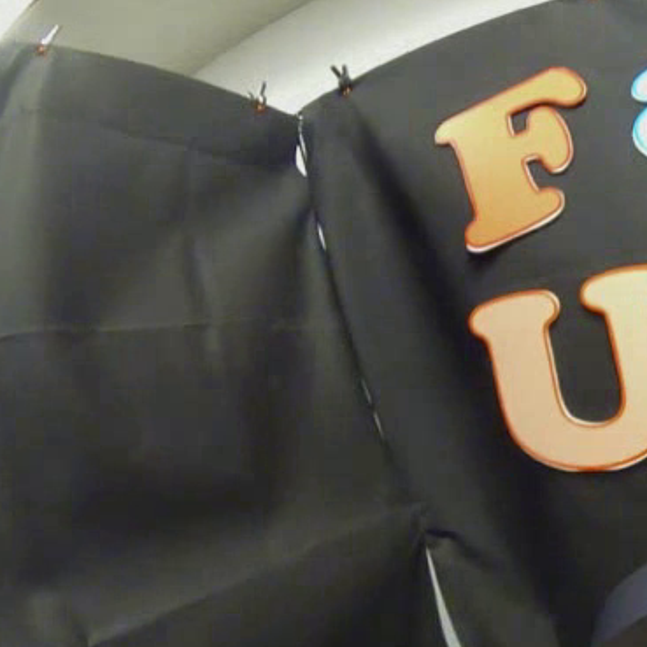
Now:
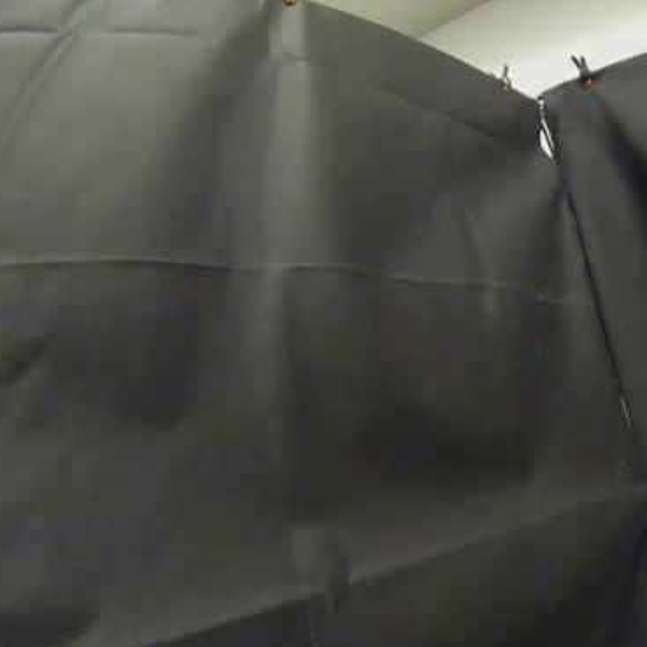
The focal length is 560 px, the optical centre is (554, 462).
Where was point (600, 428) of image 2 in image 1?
[352, 455]
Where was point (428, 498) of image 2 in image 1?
[159, 553]
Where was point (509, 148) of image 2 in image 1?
[256, 171]
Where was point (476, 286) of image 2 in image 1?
[197, 324]
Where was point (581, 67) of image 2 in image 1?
[341, 76]
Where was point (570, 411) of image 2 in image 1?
[314, 441]
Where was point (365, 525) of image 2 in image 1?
[96, 588]
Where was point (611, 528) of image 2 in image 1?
[376, 557]
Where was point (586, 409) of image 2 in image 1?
[333, 436]
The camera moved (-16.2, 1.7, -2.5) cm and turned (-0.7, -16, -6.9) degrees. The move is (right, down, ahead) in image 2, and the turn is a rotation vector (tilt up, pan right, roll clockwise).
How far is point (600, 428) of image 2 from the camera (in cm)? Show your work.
Match in image 1: (352, 455)
Lens distortion: too large to triangulate
Estimated depth ~ 101.9 cm
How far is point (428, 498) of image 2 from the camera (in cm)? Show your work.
Match in image 1: (159, 553)
Lens distortion: too large to triangulate
Estimated depth ~ 68.7 cm
